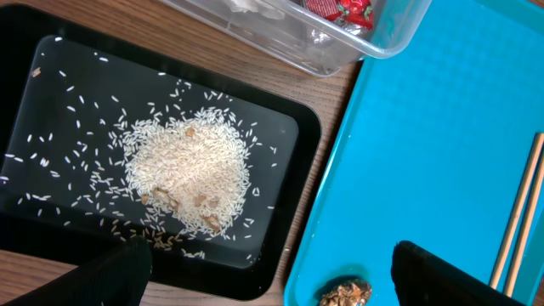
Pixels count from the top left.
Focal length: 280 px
> How far forward of the tool tip is the black tray located at (222,275), along the tool axis?
A) 262 millimeters B) 121 millimeters C) 1219 millimeters D) 565 millimeters
B
> For a straight-on approach to the black tray located at (222,275), what lateral and vertical repositioning does the gripper need first?
A) 50 millimeters to the right; 157 millimeters up B) 50 millimeters to the right; 157 millimeters down C) 50 millimeters to the left; 157 millimeters up D) 50 millimeters to the left; 157 millimeters down
D
